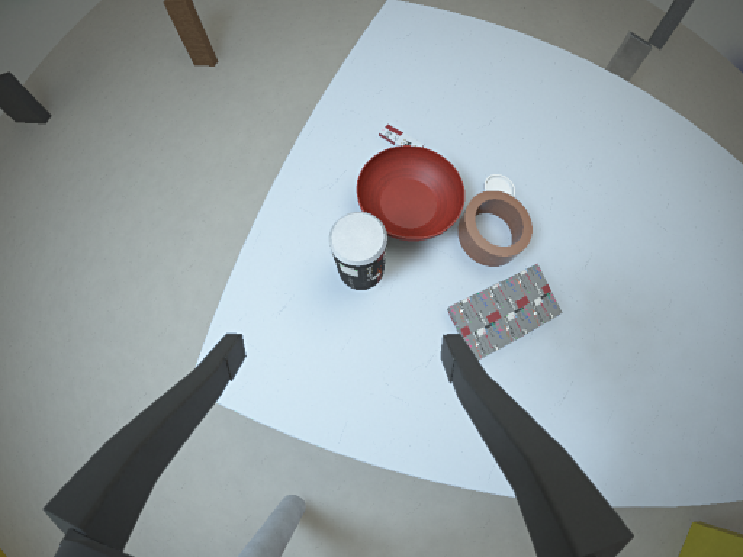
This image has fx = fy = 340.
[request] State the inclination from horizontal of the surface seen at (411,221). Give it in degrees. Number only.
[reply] 3
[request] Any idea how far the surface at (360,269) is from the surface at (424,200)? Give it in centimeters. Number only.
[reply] 20
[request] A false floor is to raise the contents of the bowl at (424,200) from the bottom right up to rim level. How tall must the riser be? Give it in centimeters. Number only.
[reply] 4
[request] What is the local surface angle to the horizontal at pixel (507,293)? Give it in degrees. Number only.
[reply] 0
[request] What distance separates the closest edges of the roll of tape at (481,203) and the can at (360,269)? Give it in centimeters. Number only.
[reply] 12
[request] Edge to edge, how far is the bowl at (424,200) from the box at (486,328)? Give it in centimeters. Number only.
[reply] 10
